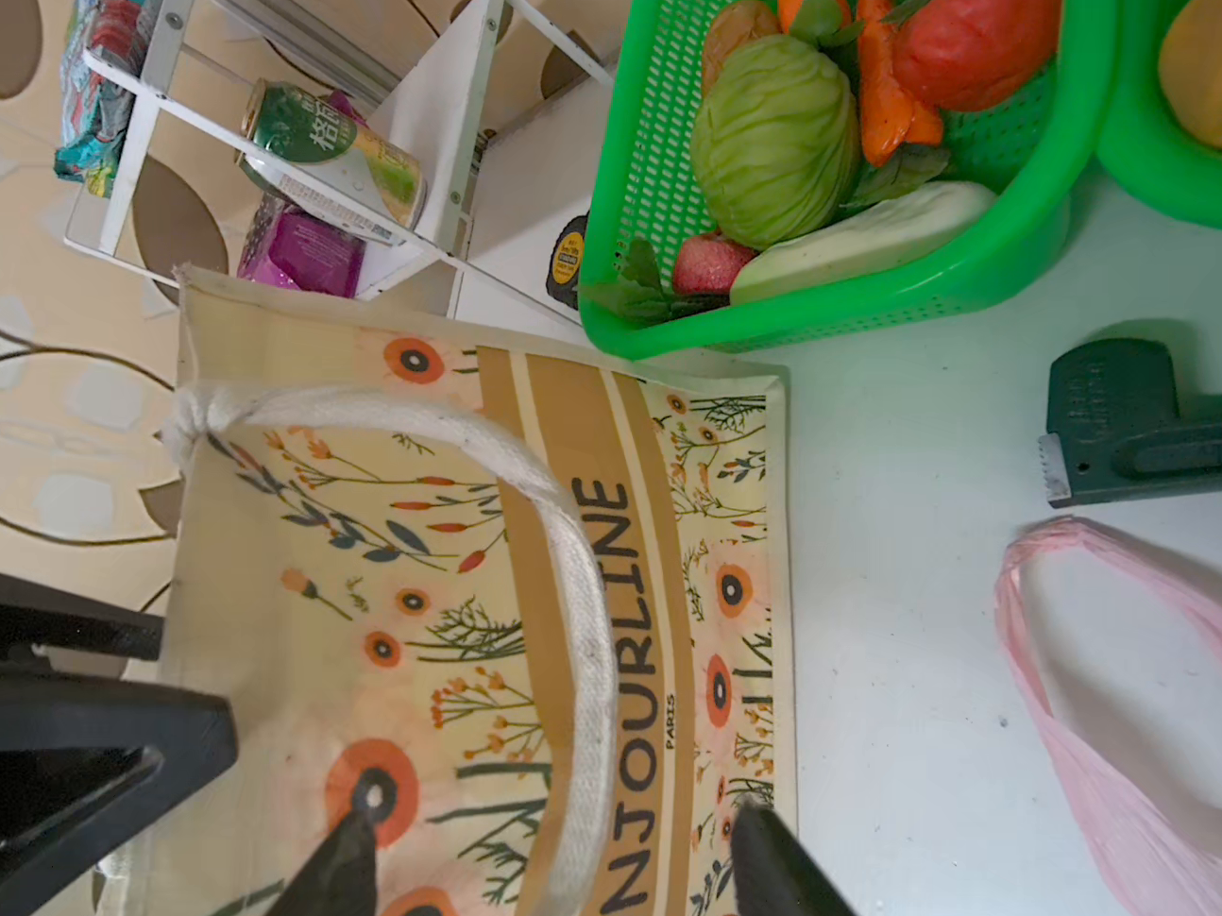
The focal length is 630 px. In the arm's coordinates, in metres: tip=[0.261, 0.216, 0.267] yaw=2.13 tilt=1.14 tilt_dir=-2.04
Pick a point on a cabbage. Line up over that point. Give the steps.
Cabbage: at (775, 139)
Where the gripper would land: (1037, 807)
Error right in the image ~ -0.010 m
Error up in the image ~ 0.285 m
Image right, in the arm's axes = (cos(yaw), sin(yaw)) = (cos(2.13), sin(2.13)) = (-0.531, 0.848)
Image up, in the arm's axes = (-sin(yaw), cos(yaw)) = (-0.848, -0.531)
Move = error right * image right + error up * image up = -0.010 * (-0.531, 0.848) + 0.285 * (-0.848, -0.531) = (-0.236, -0.160) m
New position = tip + move = (0.261, 0.216) + (-0.236, -0.160) = (0.025, 0.056) m
Distance to move = sqrt((-0.236)**2 + (-0.160)**2) = 0.285 m
Lined up to begin with (within 0.02 m)? 0.285 >= 0.02, so no
